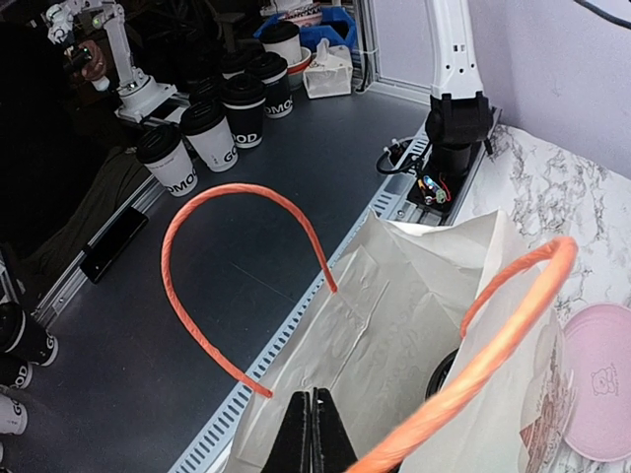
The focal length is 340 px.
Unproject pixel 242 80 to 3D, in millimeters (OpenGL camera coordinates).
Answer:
(-118, 276, -562)

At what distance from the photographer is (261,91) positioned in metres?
0.56

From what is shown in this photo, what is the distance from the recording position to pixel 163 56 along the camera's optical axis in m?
2.15

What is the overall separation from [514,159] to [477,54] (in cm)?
22.1

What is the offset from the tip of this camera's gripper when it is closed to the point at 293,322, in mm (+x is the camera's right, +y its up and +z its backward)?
(-20, -61, -332)

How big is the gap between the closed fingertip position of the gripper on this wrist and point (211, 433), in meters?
0.35

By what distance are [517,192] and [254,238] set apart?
42.1cm

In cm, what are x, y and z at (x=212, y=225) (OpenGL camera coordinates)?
(-15.7, 1.5, -54.8)

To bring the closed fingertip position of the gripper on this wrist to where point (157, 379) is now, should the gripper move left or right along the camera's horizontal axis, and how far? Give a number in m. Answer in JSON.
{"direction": "left", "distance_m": 0.208}

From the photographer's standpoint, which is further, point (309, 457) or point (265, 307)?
point (265, 307)

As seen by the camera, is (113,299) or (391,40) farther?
(391,40)

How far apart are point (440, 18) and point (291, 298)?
0.40m

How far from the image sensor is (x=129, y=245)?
22.10 inches

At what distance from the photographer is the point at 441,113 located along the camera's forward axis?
405 mm

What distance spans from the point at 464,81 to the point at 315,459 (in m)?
0.44

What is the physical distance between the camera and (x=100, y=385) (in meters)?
0.41

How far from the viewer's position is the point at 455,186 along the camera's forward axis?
48.9 cm

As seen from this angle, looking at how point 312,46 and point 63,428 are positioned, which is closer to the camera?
point 63,428

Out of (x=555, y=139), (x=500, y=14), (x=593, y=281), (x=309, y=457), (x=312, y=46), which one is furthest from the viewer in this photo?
(x=312, y=46)

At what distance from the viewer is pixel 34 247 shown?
0.67 meters

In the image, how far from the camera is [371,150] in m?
0.58

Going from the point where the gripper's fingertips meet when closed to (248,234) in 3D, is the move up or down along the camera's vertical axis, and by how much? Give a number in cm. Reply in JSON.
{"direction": "up", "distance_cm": 5.2}

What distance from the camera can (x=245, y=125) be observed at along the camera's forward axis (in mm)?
587

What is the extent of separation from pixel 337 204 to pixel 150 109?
2.026 ft

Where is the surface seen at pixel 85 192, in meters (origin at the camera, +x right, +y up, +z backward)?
(-0.577, 0.108, -0.750)

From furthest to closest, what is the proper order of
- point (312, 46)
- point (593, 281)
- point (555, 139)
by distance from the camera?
1. point (312, 46)
2. point (555, 139)
3. point (593, 281)

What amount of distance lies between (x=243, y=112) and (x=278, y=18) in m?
0.40
